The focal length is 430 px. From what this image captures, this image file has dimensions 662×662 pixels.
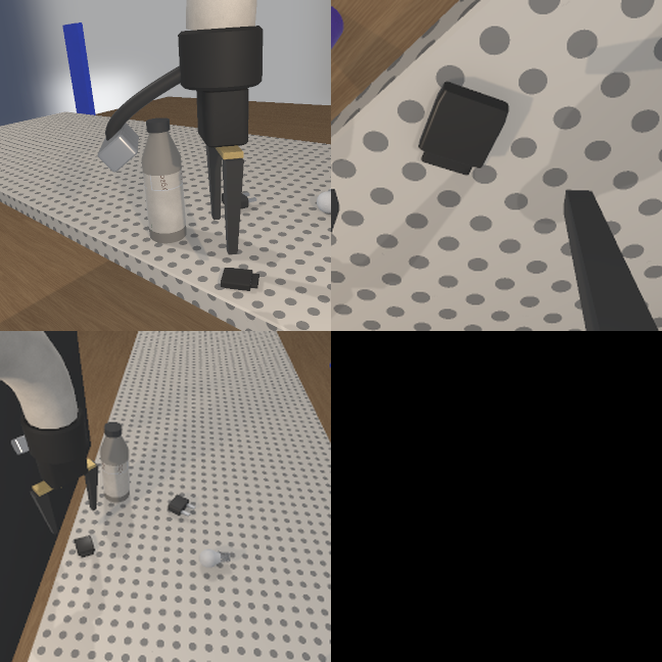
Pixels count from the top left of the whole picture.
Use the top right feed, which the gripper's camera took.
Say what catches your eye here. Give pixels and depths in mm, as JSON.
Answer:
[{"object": "plug", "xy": [461, 128], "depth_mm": 175}]

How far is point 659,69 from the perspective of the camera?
0.560ft

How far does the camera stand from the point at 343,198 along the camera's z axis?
0.21 meters

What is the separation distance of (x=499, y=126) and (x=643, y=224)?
0.329 ft

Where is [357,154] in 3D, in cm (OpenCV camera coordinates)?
(-6.4, -0.5, 19.2)

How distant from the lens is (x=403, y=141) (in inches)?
7.41

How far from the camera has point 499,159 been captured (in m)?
0.20

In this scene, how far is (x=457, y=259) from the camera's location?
240 mm

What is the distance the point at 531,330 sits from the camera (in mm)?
286

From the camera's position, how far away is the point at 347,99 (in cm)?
101.9

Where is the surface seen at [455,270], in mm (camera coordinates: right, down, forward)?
(-24, 60, 246)

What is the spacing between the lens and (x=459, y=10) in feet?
0.54
